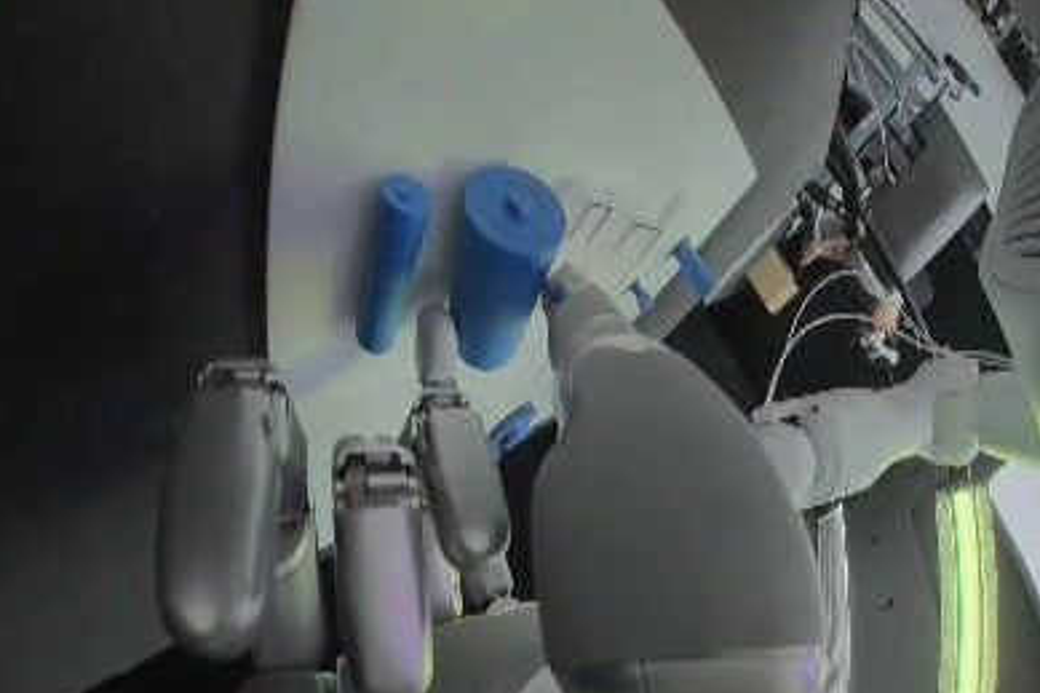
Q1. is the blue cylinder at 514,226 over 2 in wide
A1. No

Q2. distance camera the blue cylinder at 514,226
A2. About 10.0 cm

